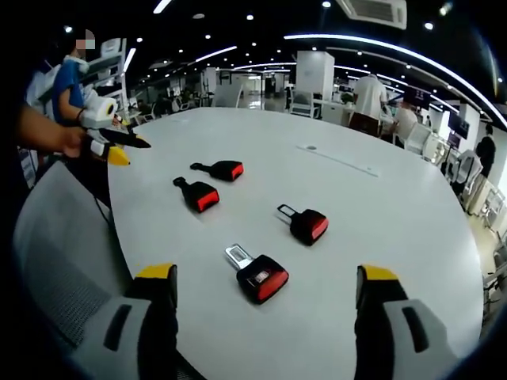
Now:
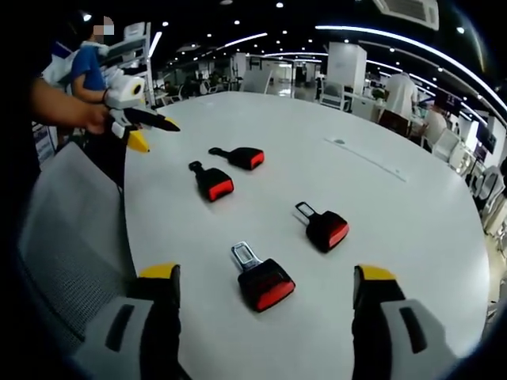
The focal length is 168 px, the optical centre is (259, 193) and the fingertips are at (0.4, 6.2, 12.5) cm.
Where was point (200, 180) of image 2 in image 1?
[186, 194]
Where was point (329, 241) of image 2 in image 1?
[312, 234]
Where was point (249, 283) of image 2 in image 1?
[247, 279]
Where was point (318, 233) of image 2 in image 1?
[301, 230]
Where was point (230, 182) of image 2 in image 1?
[215, 193]
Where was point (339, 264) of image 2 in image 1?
[324, 253]
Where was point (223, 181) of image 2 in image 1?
[209, 193]
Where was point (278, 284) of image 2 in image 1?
[274, 276]
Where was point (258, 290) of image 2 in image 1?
[256, 284]
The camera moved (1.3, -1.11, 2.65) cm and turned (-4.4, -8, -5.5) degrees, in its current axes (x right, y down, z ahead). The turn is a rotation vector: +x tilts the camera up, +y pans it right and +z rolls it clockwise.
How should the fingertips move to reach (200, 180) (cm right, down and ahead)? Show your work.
Match in image 1: (186, 194)
Lens distortion: too large to triangulate
Depth by eye ≈ 28.4 cm
Right of the camera ≈ -10.5 cm
Down from the camera ≈ -2.3 cm
From the fingertips = (right, down, depth) − fingertips = (-10.5, -2.3, 28.4) − (0.4, 6.2, 12.5) = (-10.9, -8.5, 15.9) cm
Between the fingers? no
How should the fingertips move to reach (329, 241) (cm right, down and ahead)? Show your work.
Match in image 1: (312, 234)
Lens distortion: too large to triangulate
Depth by eye ≈ 19.2 cm
Right of the camera ≈ 8.8 cm
Down from the camera ≈ 5.9 cm
From the fingertips = (right, down, depth) − fingertips = (8.8, 5.9, 19.2) − (0.4, 6.2, 12.5) = (8.4, -0.3, 6.7) cm
Between the fingers? no
